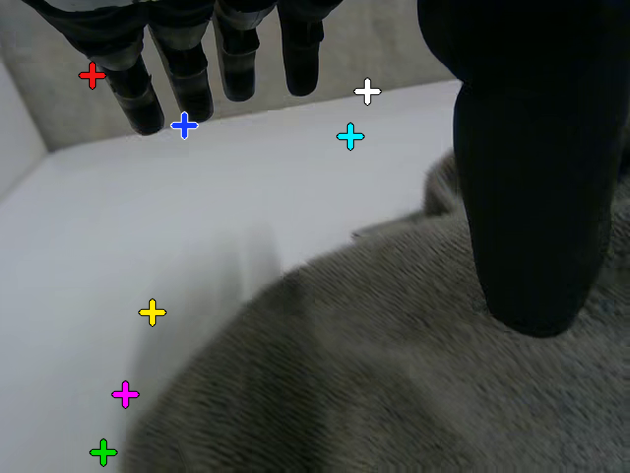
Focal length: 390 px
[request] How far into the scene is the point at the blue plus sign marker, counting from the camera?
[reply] It's about 668 mm away.
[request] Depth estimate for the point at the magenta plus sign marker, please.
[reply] 223 mm or so.
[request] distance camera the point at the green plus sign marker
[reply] 196 mm from the camera.
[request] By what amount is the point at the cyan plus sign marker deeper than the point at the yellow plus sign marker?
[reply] 259 mm behind.
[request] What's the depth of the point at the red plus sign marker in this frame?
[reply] Approximately 604 mm.
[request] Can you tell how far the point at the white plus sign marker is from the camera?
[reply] About 716 mm.
